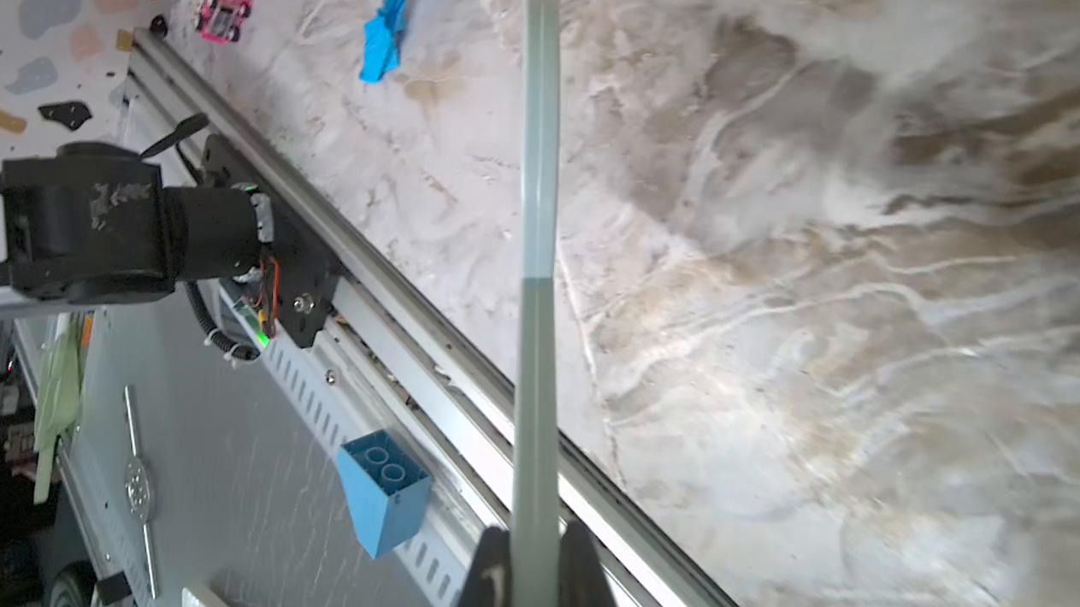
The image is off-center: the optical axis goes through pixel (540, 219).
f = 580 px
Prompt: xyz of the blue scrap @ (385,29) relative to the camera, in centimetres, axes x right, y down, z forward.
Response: (-8.8, -11.0, 34.3)

